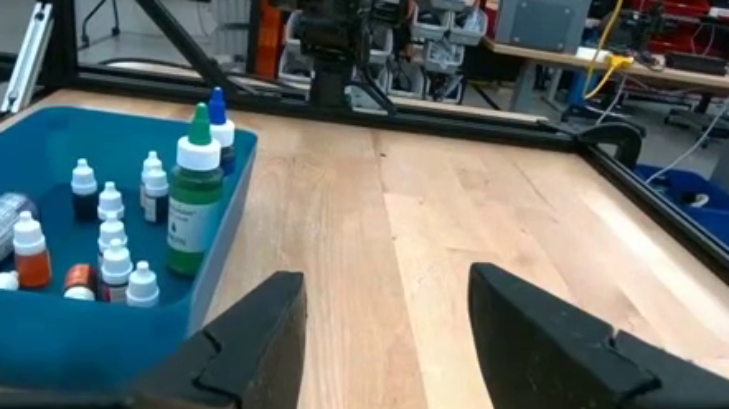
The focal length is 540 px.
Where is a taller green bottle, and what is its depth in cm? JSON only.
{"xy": [197, 175], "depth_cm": 34.3}
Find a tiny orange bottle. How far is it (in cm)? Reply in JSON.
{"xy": [28, 239], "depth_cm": 31.3}
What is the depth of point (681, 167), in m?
3.219
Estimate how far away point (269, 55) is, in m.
2.614
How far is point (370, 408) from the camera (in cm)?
28.7
